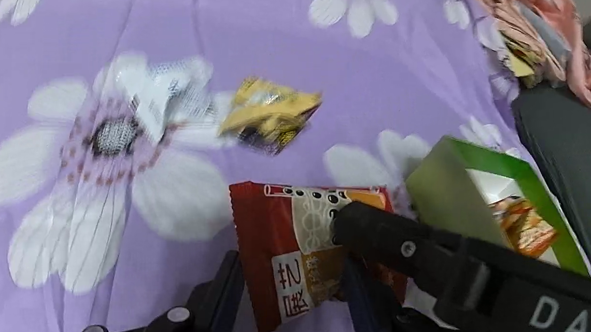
> Can you see the crumpled yellow snack packet? Reply YES or NO.
YES.
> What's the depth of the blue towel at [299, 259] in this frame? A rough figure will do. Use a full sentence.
I'd need a view that shows the blue towel, and this one doesn't.
> Find the depth of the open green cardboard box at [515, 178]. A rough figure will do. Use a full sentence.
Along the camera's viewing axis, the open green cardboard box at [515, 178] is 33 centimeters out.
> Find the depth of the white-and-silver packet at [168, 91]. A rough figure will do. Use a full sentence.
The white-and-silver packet at [168, 91] lies at roughly 20 centimeters from the camera.
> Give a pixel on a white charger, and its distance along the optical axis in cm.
I can't find the white charger in this picture.
